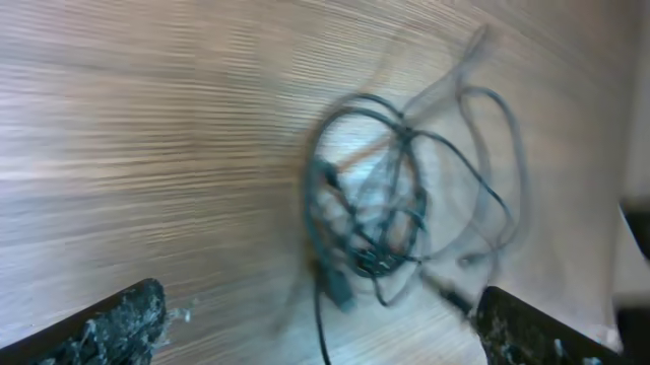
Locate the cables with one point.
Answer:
(395, 203)

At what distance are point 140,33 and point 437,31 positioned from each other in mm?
222

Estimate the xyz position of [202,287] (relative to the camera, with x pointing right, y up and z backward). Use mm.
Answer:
(-64, -54, -171)

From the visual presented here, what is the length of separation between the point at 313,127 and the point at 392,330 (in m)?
0.182

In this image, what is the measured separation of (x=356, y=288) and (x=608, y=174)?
0.667 m

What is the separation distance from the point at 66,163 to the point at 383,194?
0.189 metres

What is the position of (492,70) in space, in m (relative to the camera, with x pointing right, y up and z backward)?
(0.167, 0.114, -0.328)

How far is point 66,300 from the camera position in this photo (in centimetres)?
13.6

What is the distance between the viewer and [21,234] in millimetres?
126

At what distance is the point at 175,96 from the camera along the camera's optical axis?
154 mm

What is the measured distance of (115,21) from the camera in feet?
0.450

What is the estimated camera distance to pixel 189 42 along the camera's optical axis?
15.6cm

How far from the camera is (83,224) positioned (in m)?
0.137

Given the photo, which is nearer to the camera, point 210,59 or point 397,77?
point 210,59

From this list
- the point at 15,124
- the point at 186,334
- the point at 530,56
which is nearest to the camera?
the point at 15,124

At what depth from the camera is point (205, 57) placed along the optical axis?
0.528ft

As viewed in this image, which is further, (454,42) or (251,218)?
(454,42)

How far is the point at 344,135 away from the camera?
220 millimetres
